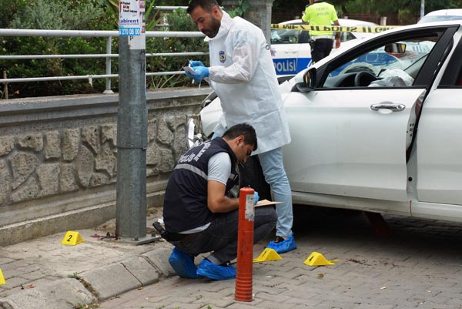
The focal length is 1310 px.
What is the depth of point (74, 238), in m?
9.82
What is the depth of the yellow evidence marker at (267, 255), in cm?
975.3
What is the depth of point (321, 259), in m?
9.64
